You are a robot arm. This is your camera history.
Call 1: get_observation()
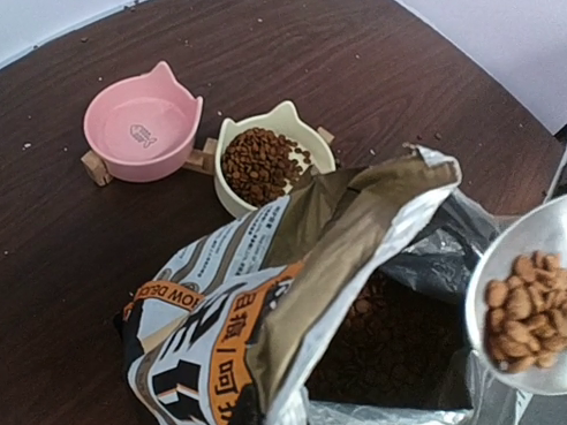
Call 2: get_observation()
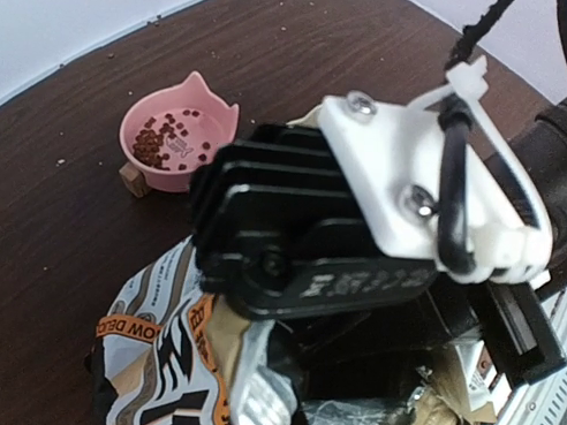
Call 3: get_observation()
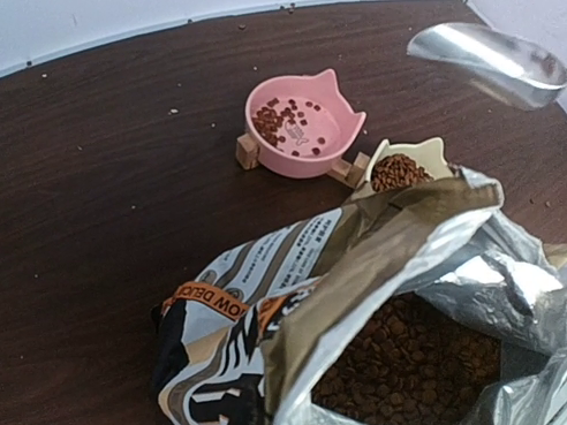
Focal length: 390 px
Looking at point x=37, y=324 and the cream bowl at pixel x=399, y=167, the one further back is the cream bowl at pixel x=399, y=167.
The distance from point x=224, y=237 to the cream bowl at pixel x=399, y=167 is 21.1cm.
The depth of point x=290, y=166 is 41.3cm.
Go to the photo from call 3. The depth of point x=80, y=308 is 33.9cm.
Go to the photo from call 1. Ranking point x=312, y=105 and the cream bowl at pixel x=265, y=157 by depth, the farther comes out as point x=312, y=105.
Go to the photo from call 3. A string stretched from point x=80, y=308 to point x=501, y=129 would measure 65.6cm.
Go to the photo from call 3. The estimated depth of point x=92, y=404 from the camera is 30.0cm.
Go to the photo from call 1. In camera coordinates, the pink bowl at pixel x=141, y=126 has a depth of 42.1cm.
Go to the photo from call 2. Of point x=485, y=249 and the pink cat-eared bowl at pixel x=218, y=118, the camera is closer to point x=485, y=249.
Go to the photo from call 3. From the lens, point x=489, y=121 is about 57.4cm away.
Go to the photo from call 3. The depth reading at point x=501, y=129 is 57.3cm.
